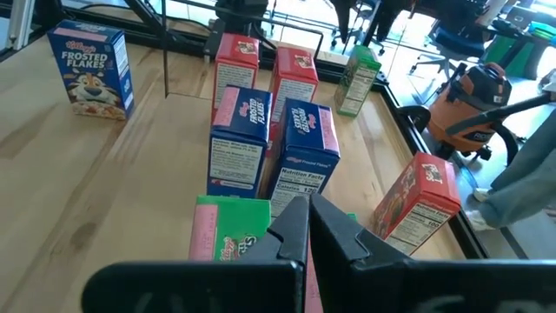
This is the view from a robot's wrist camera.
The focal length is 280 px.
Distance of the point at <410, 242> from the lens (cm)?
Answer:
33 cm
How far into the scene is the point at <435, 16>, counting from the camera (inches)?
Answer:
85 in
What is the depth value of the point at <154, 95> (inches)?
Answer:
19 in
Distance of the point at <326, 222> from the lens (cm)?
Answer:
8 cm
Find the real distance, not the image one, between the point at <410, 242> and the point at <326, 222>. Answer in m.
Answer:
0.29 m
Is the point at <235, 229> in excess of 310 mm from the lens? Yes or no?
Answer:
no
